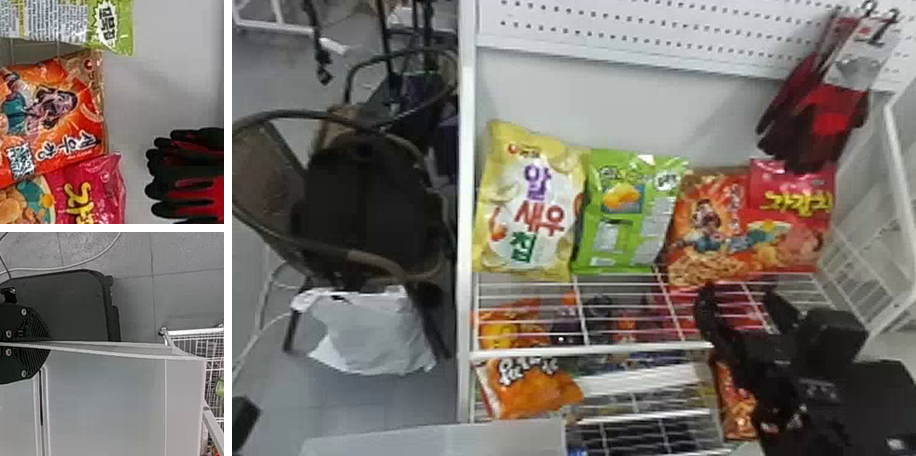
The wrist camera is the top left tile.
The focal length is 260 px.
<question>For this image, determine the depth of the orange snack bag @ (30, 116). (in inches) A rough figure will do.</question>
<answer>13</answer>
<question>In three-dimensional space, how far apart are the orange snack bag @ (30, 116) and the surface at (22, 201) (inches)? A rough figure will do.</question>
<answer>5</answer>
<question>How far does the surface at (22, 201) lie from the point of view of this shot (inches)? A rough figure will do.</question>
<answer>14</answer>
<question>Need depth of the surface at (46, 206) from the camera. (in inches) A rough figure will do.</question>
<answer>15</answer>
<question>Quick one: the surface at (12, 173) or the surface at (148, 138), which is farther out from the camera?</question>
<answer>surface at (148, 138)</answer>
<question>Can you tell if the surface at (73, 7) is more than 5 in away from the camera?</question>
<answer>yes</answer>
